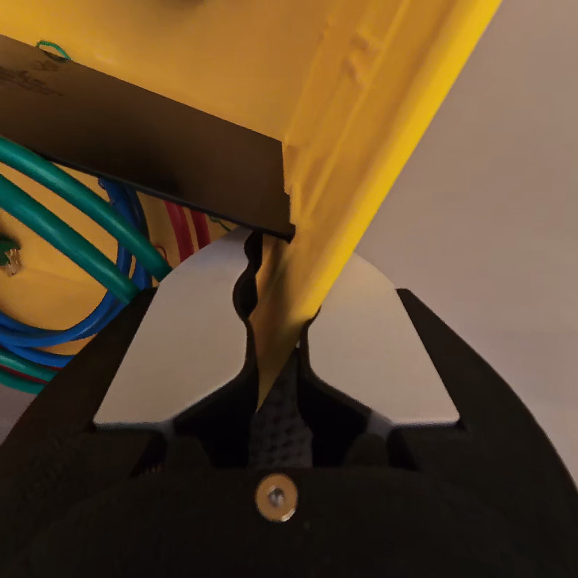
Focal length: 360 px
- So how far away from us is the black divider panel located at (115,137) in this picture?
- The depth is 0.108 metres.
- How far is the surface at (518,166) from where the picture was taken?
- The surface at (518,166) sits about 0.163 metres away.
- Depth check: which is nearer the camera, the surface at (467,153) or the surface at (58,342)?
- The surface at (467,153) is closer.
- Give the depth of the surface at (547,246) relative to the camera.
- Roughly 0.191 metres from the viewpoint.
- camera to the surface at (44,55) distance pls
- 0.132 metres or so.
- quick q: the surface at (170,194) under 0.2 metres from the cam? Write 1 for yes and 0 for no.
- 1
